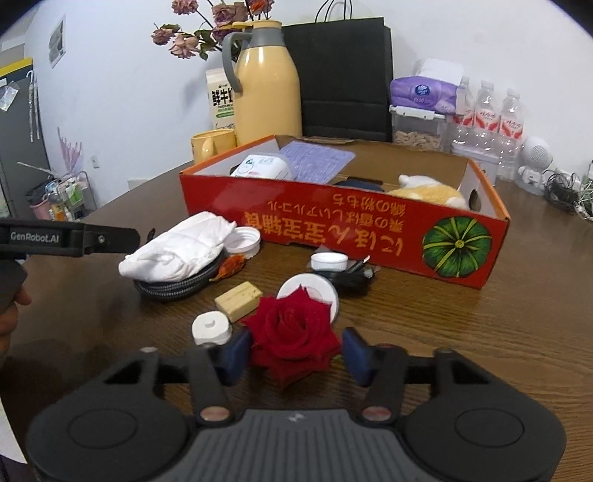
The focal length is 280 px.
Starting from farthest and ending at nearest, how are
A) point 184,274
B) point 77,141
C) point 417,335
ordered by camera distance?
point 77,141
point 184,274
point 417,335

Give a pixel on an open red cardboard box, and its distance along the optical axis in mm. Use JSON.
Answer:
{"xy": [333, 230], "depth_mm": 238}

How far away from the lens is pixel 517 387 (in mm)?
130

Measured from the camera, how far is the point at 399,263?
229 mm

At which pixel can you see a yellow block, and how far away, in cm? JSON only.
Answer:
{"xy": [239, 300], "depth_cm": 19.7}

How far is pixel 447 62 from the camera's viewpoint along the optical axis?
39.9 cm

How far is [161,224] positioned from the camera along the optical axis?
13.44 inches

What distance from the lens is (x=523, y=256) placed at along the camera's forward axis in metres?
0.25

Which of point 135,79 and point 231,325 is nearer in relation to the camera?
point 231,325

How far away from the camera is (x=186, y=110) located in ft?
2.67

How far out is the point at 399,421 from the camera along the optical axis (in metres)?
0.06

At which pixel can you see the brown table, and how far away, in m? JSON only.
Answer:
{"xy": [444, 334], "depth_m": 0.175}

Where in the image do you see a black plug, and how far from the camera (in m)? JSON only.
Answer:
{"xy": [351, 280], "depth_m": 0.201}

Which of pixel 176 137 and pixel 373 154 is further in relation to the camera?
pixel 176 137

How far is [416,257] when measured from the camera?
218 mm

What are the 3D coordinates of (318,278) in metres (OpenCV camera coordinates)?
(0.014, 0.007, 0.178)

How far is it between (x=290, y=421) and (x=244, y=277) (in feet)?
0.62

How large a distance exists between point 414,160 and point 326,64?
319 mm

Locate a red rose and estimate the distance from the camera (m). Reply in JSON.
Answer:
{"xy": [293, 326], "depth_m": 0.132}

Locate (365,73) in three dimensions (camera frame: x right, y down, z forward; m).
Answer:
(0.139, -0.395, 0.448)

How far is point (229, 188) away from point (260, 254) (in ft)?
0.24

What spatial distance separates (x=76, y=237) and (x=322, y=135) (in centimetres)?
56.2
